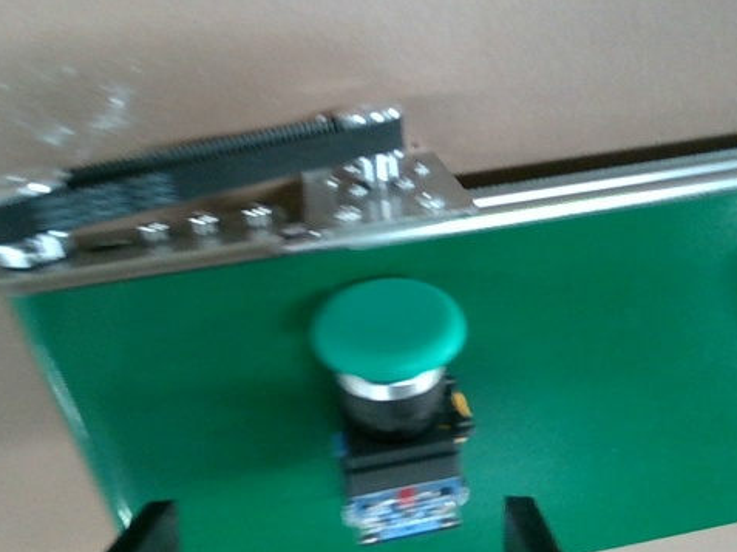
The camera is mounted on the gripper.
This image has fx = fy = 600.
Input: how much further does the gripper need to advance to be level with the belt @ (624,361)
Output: About 0.033 meters along the axis.
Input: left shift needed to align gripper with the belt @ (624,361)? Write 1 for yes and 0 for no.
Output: 0
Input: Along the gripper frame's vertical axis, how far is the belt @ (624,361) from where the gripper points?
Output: It's 0.036 meters up in the gripper's frame.
